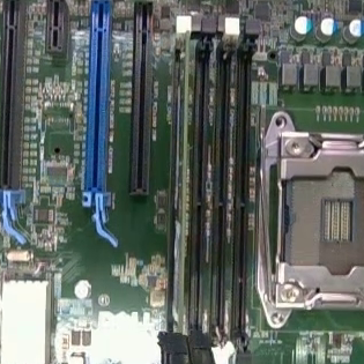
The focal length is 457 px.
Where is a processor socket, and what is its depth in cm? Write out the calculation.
Position in the image: (340, 214)
Opposite edges: (341, 308), (343, 134)
Apparent span = sqrt((343 - 341)^2 + (308 - 134)^2) = 174 px
Real span: about 8.4 cm
Depth = focal length * real span / apparent span = 457 * 8.4 / 174 = 22.1 cm
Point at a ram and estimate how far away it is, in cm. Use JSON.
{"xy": [177, 195], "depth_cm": 22.0}
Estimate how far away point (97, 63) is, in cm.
21.6
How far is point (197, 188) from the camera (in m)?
0.220
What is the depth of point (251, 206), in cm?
22.1
